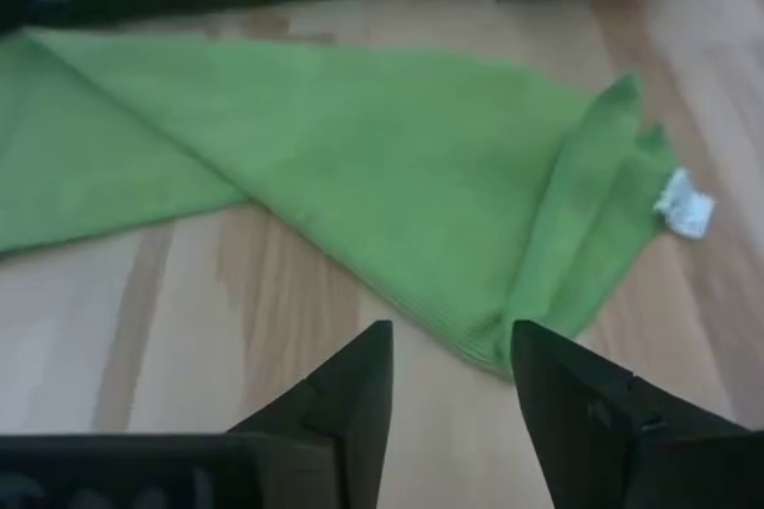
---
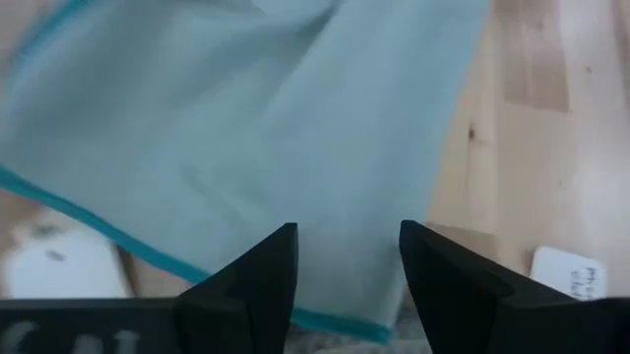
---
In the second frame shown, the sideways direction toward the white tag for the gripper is right.
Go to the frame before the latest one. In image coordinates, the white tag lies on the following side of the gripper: right.
